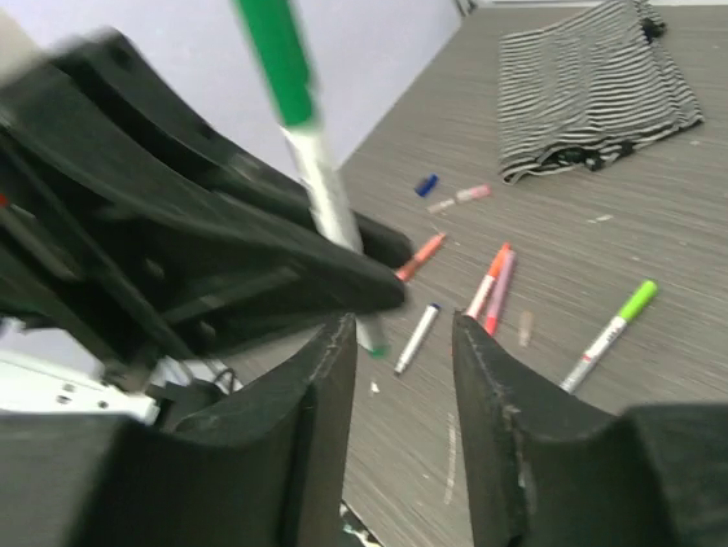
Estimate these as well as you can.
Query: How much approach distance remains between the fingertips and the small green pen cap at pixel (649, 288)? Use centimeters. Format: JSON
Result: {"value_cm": 18.2}
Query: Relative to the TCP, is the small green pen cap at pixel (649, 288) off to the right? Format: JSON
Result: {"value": true}
